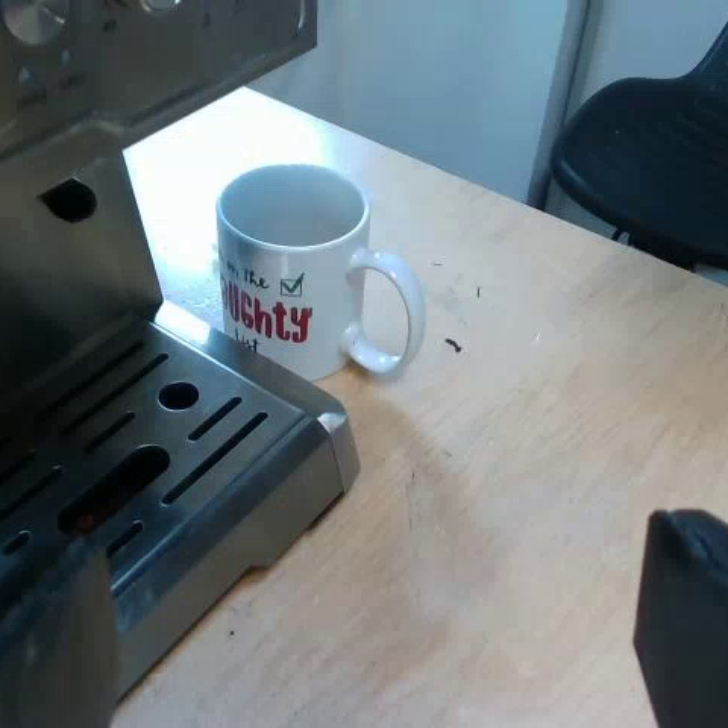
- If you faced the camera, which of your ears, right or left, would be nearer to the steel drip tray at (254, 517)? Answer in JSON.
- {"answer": "right"}
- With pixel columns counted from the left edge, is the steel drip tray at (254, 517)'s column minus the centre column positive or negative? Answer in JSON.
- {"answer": "negative"}
